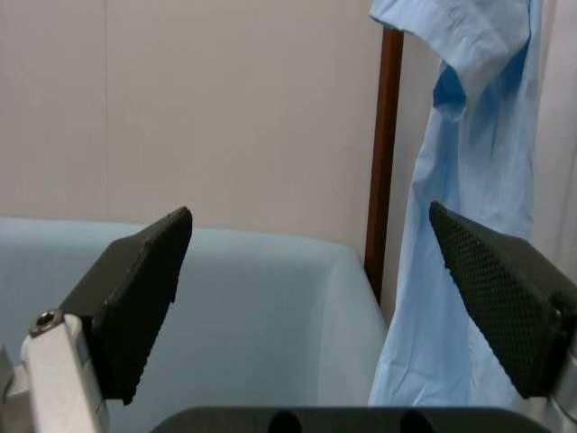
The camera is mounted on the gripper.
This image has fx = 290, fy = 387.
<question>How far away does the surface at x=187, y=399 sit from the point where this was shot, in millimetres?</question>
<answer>Maybe 697 mm.</answer>
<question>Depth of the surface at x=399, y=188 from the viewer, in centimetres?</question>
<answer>Somewhere near 68.8 cm.</answer>
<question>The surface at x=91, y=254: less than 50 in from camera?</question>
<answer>yes</answer>
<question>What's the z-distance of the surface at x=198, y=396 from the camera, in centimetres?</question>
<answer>Roughly 69.8 cm.</answer>
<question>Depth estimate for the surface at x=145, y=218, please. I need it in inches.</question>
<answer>30.0 in, roughly.</answer>
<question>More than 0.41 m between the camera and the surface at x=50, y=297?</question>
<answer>yes</answer>
